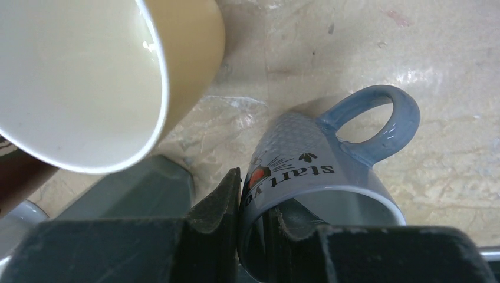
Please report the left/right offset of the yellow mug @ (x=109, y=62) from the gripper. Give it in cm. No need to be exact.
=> 8 cm to the left, approximately.
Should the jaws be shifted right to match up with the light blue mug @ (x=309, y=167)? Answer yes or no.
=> yes
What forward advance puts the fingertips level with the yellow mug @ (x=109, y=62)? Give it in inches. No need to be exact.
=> Close to 2 in.
